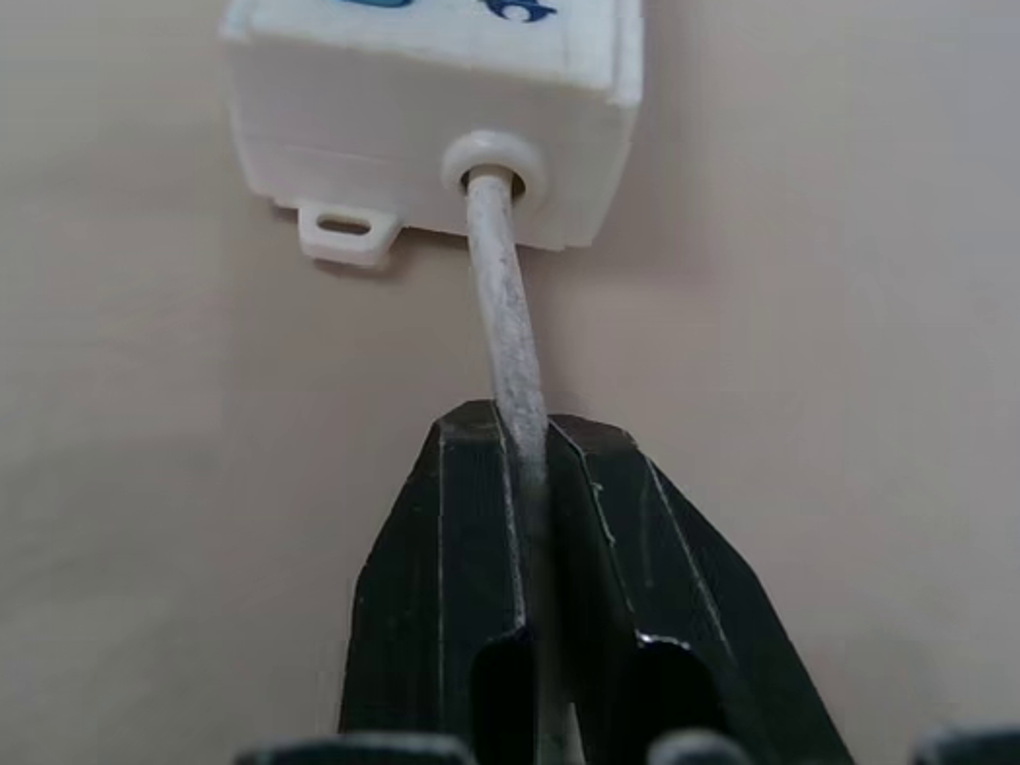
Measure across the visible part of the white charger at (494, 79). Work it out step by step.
True size ~ 5.9 cm
Endpoints: (232, 79), (641, 79)
Apparent size = 641 - 232 = 409 px
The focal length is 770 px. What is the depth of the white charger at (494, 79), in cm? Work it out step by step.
Depth = focal length * true size / apparent size = 770 * 5.9 / 409 = 11.1 cm
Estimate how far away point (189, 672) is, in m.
0.099
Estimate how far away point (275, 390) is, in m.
0.120
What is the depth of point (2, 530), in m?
0.105
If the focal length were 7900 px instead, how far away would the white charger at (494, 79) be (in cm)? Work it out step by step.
Depth = focal length * true size / apparent size = 7900 * 5.9 / 409 = 114.0 cm
